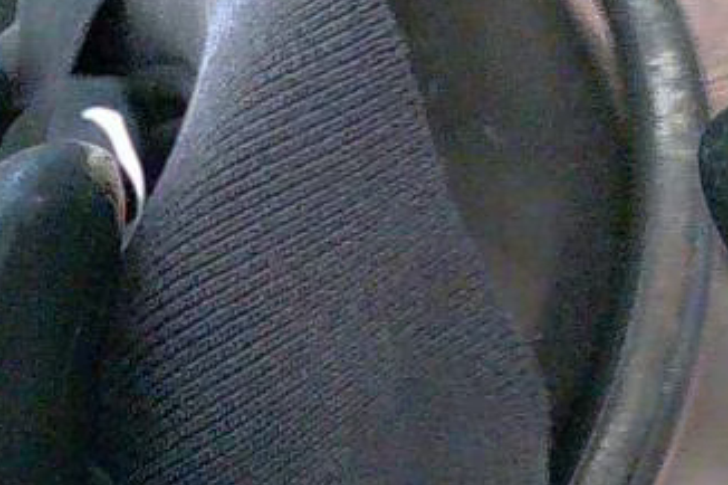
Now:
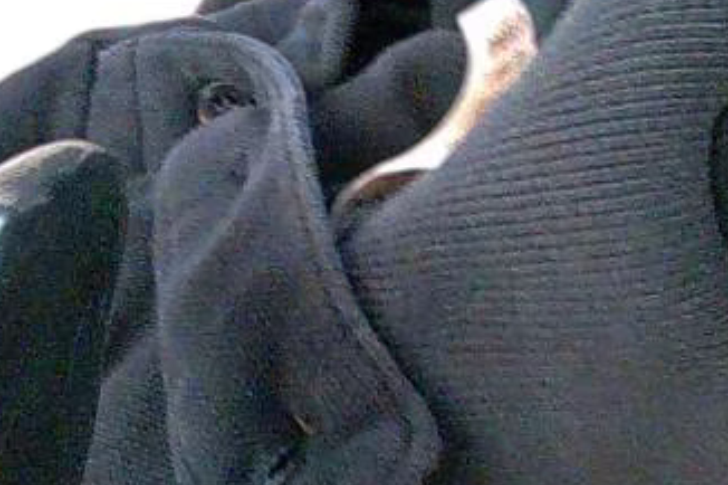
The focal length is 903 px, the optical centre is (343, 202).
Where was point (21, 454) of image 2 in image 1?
on the gripper
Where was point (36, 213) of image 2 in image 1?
on the gripper
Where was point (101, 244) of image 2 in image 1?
on the gripper
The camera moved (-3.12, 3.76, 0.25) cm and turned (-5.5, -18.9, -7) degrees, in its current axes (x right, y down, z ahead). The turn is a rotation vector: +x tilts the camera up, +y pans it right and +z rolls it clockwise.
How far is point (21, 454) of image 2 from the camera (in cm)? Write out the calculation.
Same point in image 1: it moves with the camera, so can't triangulate
Estimated depth ≈ 6.8 cm
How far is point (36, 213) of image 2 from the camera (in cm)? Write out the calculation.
Same point in image 1: it moves with the camera, so can't triangulate
Estimated depth ≈ 7.4 cm
